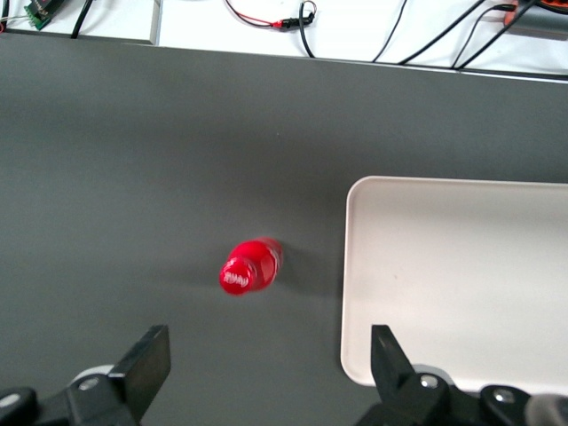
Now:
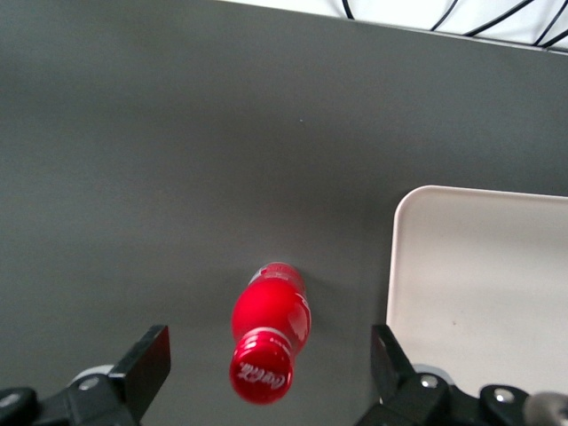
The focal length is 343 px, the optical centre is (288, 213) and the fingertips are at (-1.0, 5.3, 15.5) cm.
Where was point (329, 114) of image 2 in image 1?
[298, 128]
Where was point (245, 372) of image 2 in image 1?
[226, 277]
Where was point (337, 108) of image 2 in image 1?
[304, 123]
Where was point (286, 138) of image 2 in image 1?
[267, 148]
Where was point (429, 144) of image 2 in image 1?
[372, 146]
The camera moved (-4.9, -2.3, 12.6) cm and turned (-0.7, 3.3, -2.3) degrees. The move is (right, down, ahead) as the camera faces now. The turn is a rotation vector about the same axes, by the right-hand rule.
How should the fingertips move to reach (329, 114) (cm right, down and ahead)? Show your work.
Same point in image 1: (298, 128)
Lens distortion: small
Without the rotation = (298, 128) rotated by (0.7, -3.3, 2.3) degrees = (282, 124)
Disparity in x = 282 - 329 = -47 px
Pixels from centre = 282 - 288 = -6 px
Depth = (focal length × move right - pixels from centre × move ahead) / disparity = (343 × (-4.9) - (-6) × 12.6) / (-47) = (-1680.7 - (-75.6)) / (-47) = -1605.1 / (-47) = 34.2 cm
Right of the camera = (x - centre x) × depth / focal length = (329 - 288) × 34.2 / 343 = 4.1 cm
Down from the camera = (y - centre y) × depth / focal length = (114 - 213) × 34.2 / 343 = -9.9 cm
Offset = (right, down, depth) - fingertips = (4.1, -9.9, 34.2) - (-1.0, 5.3, 15.5) = (5.1, -15.2, 18.7) cm
Is that point where the fingertips would close? no
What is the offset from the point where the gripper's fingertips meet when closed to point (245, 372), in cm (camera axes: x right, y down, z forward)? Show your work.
Same point in image 1: (226, 277)
Lens distortion: small
Without the rotation = (226, 277) rotated by (0.7, -3.3, 2.3) degrees = (203, 270)
Disparity in y = 270 - 372 = -102 px
Pixels from centre = 270 - 213 = 57 px
Depth = (focal length × move down - pixels from centre × move ahead) / disparity = (343 × (-2.3) - 57 × 12.6) / (-102) = (-788.9 - 718.2) / (-102) = -1507.1 / (-102) = 14.8 cm
Right of the camera = (x - centre x) × depth / focal length = (245 - 288) × 14.8 / 343 = -1.9 cm
Down from the camera = (y - centre y) × depth / focal length = (372 - 213) × 14.8 / 343 = 6.9 cm
Offset = (right, down, depth) - fingertips = (-1.9, 6.9, 14.8) - (-1.0, 5.3, 15.5) = (-0.9, 1.6, -0.7) cm
Is that point where the fingertips would close? maybe
